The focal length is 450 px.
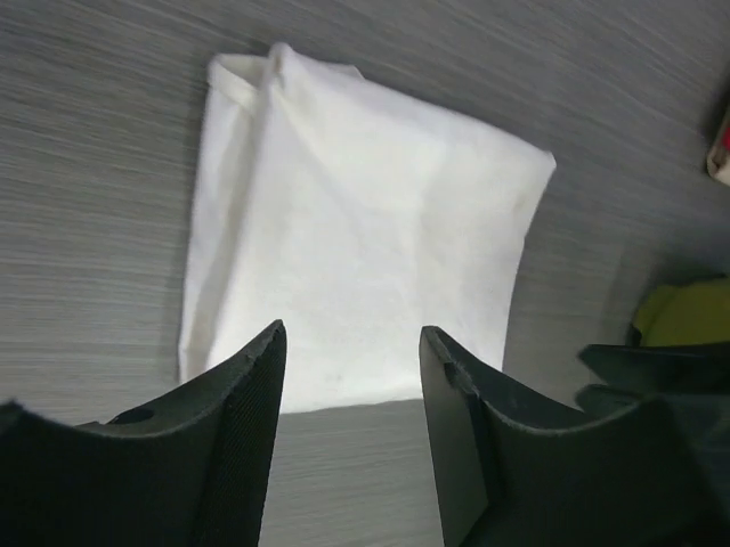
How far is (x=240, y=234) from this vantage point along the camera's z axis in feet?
0.838

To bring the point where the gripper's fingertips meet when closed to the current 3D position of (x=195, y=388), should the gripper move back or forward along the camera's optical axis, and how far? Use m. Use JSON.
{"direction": "back", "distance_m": 0.060}

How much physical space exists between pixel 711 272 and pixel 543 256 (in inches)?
12.86

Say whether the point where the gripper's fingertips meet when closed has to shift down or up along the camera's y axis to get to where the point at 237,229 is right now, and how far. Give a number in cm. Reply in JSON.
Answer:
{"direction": "up", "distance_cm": 4.5}

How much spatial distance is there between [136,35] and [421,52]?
0.176m

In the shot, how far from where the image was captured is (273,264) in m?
0.272

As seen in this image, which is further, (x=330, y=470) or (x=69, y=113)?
(x=330, y=470)

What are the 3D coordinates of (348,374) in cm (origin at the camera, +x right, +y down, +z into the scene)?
(-1.2, 6.7, 30.5)

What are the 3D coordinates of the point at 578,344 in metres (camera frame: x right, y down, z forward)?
(0.234, 0.076, 0.490)

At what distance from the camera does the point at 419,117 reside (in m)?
0.288

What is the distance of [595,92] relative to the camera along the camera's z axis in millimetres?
392

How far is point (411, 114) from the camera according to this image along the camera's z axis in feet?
0.932

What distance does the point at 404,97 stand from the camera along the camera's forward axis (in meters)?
0.281

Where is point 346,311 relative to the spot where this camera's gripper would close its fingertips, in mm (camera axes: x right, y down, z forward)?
(-10, 6, 154)

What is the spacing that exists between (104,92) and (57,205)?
64mm

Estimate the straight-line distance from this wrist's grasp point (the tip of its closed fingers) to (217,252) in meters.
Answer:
0.149

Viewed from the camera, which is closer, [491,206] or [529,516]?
[529,516]

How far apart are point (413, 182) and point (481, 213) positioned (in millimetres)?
69

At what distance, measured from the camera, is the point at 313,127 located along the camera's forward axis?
0.832 ft

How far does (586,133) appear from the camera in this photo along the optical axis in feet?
1.317

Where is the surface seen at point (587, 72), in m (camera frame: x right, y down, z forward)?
(0.190, -0.175, 0.381)

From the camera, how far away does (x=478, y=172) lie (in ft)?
1.093

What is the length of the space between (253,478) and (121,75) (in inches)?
8.83

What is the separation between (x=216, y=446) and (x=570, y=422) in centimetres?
5.5

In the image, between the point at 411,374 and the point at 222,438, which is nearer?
the point at 222,438

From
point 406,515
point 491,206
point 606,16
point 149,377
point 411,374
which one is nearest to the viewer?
point 149,377

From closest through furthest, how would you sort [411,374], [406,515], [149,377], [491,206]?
[149,377]
[411,374]
[491,206]
[406,515]
